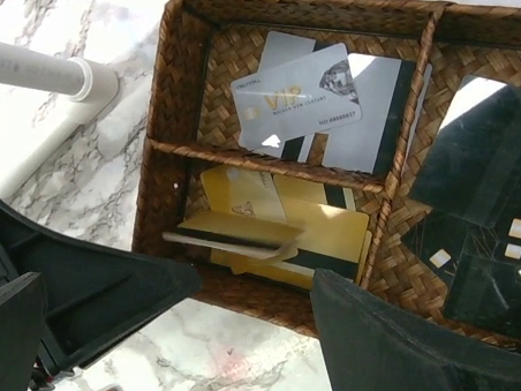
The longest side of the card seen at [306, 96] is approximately 8.4 cm.
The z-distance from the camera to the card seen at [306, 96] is 32.1 cm.
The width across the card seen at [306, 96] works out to 5.2 cm.
